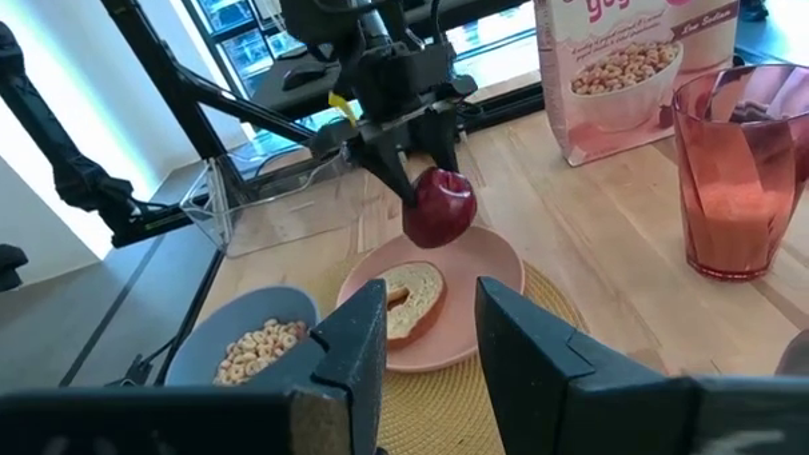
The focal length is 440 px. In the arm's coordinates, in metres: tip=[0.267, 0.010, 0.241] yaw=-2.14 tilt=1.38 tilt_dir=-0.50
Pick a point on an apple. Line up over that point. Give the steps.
Apple: pixel (438, 204)
Where the gripper would land: below the picture
Offset right in the picture ≈ -0.010 m
Offset up in the picture ≈ 0.273 m
Picture right, in the arm's axes = (cos(yaw), sin(yaw)) = (cos(-2.14), sin(-2.14)) = (-0.539, -0.842)
Picture up, in the arm's axes = (-sin(yaw), cos(yaw)) = (0.842, -0.539)
Move = offset right × picture right + offset up × picture up = -0.010 × (-0.539, -0.842) + 0.273 × (0.842, -0.539) = (0.235, -0.139) m
Target = tip + move = (0.267, 0.010) + (0.235, -0.139) = (0.502, -0.129) m
Length of the move = √(0.235² + (-0.139)²) = 0.273 m
Already lined up (within 0.02 m)? 0.273 ≥ 0.02, so no
